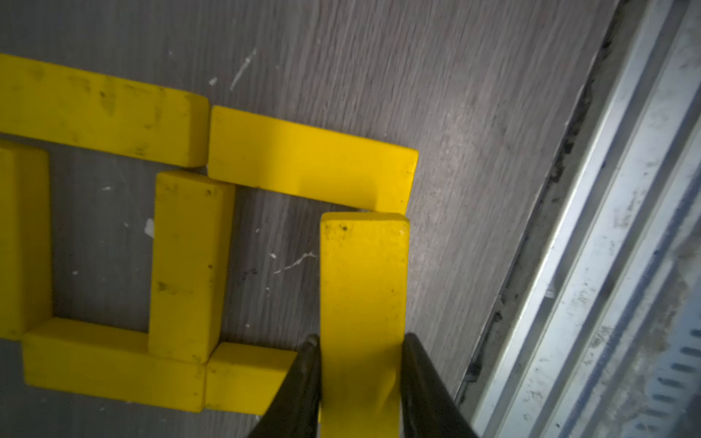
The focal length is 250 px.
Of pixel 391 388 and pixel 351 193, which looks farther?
pixel 351 193

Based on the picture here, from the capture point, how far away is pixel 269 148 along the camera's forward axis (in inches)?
4.17

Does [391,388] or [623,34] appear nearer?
[391,388]

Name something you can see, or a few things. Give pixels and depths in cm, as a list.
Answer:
- seventh bar (362, 273): 7.5 cm
- corner bar (246, 379): 12.9 cm

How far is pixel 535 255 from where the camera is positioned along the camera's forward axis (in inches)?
5.34

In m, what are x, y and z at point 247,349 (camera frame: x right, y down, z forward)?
(-0.061, 0.072, 0.137)

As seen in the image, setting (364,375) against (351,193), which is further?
(351,193)

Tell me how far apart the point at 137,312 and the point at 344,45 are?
17.1 cm

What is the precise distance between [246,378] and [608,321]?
0.202 meters

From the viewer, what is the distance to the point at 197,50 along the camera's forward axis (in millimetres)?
110

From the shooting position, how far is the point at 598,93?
0.120 meters

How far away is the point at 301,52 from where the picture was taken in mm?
111

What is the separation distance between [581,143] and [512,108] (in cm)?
4.1

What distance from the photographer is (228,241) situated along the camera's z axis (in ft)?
0.410

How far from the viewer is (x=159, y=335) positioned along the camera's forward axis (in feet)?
0.403

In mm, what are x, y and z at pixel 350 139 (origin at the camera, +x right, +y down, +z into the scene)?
(-2, -29, 106)

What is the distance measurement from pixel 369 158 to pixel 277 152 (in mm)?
40

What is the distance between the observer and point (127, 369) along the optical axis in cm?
12.7
